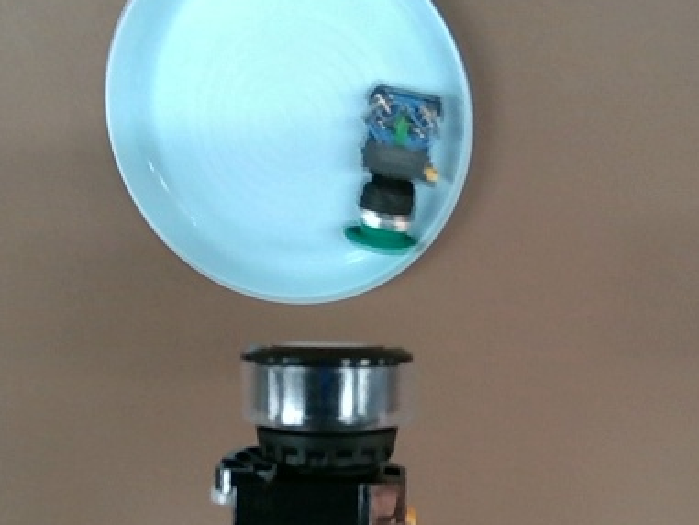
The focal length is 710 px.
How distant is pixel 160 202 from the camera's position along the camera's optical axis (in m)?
0.394

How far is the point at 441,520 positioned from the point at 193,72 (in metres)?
0.309

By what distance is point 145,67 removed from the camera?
0.374 metres

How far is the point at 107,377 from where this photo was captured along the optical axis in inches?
17.85

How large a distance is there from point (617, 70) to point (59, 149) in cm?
29.7

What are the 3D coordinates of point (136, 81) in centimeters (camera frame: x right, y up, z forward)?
(-10.8, 9.1, 37.5)

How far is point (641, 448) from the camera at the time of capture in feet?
1.351

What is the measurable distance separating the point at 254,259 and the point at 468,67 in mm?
153

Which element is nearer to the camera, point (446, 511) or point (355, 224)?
point (355, 224)

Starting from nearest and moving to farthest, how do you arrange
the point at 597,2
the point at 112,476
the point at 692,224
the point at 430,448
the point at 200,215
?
1. the point at 597,2
2. the point at 692,224
3. the point at 200,215
4. the point at 430,448
5. the point at 112,476

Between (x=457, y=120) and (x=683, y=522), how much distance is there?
28.8 centimetres

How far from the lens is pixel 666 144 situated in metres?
0.355

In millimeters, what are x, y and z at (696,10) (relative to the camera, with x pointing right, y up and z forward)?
(160, 116, 334)

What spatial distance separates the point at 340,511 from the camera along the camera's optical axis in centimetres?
12.9

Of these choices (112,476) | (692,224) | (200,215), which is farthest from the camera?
(112,476)

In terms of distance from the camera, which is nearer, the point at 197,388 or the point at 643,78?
the point at 643,78

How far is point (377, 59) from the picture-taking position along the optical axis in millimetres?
360

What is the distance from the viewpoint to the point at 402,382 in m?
0.140

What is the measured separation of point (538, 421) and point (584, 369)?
0.140ft

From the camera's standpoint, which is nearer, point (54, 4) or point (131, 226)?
point (54, 4)

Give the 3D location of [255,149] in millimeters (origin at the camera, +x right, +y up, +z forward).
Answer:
(-49, 59, 385)

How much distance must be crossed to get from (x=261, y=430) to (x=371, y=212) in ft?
0.749

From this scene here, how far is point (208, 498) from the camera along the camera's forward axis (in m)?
0.474
